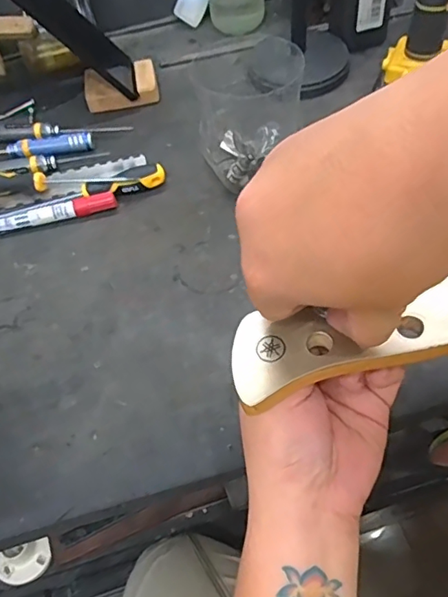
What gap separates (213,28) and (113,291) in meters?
0.41

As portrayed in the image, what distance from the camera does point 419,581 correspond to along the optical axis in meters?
0.94

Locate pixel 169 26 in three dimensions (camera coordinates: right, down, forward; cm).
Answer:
(-7.0, -34.5, 67.0)

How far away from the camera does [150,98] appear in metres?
0.58

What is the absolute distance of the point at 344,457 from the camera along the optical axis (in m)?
0.31

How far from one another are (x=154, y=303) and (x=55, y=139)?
232 mm

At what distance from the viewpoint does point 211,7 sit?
0.64 m

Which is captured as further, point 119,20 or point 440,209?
point 119,20

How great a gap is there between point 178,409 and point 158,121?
334 millimetres

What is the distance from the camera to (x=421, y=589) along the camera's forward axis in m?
0.93

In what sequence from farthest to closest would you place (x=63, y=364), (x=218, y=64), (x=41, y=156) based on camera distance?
1. (x=218, y=64)
2. (x=41, y=156)
3. (x=63, y=364)

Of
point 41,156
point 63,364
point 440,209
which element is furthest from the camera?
point 41,156

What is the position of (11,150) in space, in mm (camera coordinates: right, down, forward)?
(-220, -153, 543)

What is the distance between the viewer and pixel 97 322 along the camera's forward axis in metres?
0.42

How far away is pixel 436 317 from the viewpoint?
289 millimetres

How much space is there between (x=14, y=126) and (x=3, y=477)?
0.38m

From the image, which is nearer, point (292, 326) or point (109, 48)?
point (292, 326)

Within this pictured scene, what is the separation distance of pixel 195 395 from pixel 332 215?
0.694 ft

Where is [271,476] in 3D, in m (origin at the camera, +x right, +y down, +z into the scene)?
(0.028, 0.104, 0.298)

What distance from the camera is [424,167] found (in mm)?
181

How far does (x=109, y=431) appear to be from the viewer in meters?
0.37

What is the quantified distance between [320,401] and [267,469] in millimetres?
51

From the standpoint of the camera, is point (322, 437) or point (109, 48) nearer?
point (322, 437)
